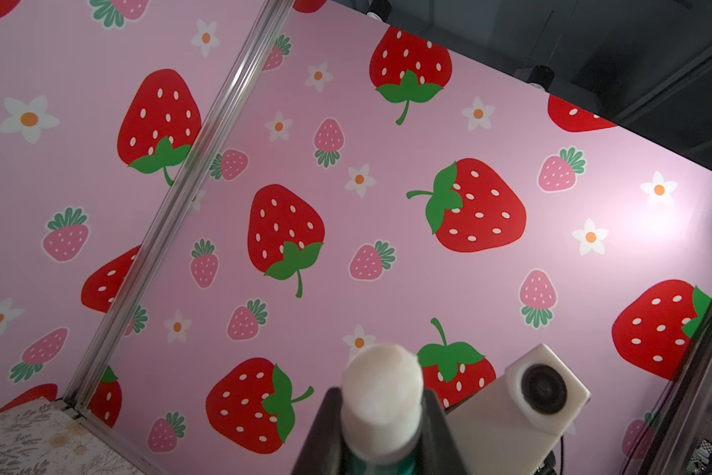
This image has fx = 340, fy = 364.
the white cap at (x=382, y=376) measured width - 1.6 cm
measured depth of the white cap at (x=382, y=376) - 7.1 cm
